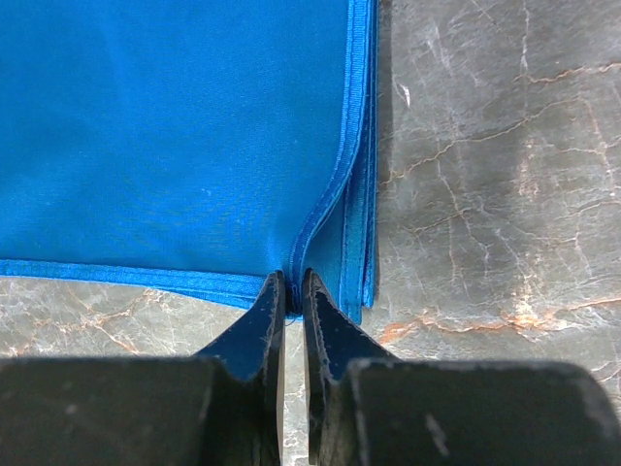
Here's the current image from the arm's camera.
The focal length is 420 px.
The camera is separated from the spot at pixel column 521, row 321 by 15.9 centimeters.
A straight line from the spot at pixel column 286, row 285 to the spot at pixel column 20, row 258 would be 17.0 centimeters long.
Looking through the camera, the spot at pixel column 227, row 67 is about 16.1 centimeters away.
Of the spot at pixel column 226, row 349 and the spot at pixel column 286, row 285, the lower depth value goes to the spot at pixel column 226, row 349.
For the spot at pixel column 20, row 258 versus the spot at pixel column 83, row 321, closer to the camera is the spot at pixel column 20, row 258.
Relative to the camera, the spot at pixel column 552, row 158 sits at a depth of 13.6 centimeters.
